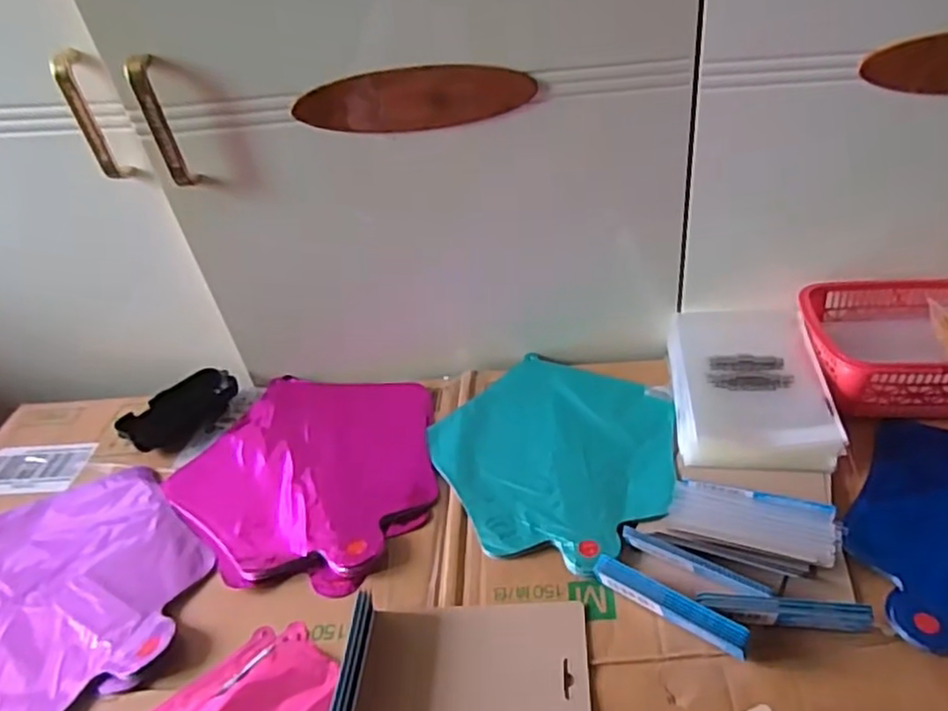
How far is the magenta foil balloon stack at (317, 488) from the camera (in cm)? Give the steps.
Opposite edges: (161, 486), (439, 486)
Physical size ≈ 24.9 cm
Apparent size = 439 - 161 = 278 px
Focal length ≈ 680 px
Depth = focal length × physical size / apparent size = 680 × 24.9 / 278 = 60.9 cm
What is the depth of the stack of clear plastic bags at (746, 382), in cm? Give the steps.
Opposite edges: (676, 434), (846, 435)
Physical size ≈ 15.9 cm
Apparent size = √((846 - 676)² + (435 - 434)²) = 170 px
Depth = focal length × physical size / apparent size = 680 × 15.9 / 170 = 63.6 cm
